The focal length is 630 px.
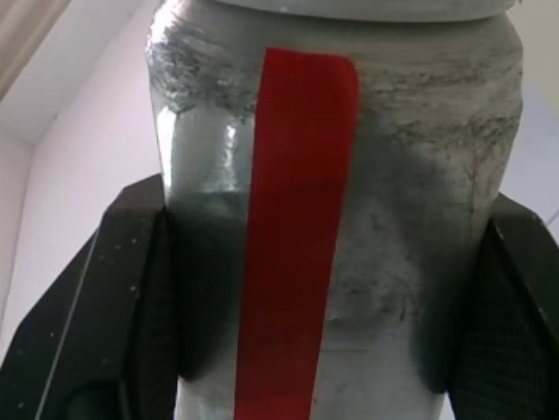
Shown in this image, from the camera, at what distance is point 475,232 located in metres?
0.07

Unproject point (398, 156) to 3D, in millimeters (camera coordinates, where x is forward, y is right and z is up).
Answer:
(63, 12, 6)

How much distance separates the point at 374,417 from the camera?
0.08 metres

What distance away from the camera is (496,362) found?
0.246 ft

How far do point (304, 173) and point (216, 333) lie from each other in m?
0.03

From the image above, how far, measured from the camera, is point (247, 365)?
7.6cm

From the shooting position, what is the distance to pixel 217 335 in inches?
3.01

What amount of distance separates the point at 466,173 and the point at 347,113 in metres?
0.02

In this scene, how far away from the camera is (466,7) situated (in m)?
0.06

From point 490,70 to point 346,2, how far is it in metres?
0.02

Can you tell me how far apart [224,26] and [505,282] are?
1.67 inches

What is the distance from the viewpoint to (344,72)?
0.06m

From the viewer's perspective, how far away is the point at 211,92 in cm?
6.5

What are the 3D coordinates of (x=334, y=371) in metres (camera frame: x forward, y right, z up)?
(0.076, 0.007, -0.019)

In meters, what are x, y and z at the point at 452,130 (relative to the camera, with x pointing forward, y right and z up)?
(0.064, 0.018, 0.008)

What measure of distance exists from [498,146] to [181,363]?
47 mm

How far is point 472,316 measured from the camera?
81 millimetres
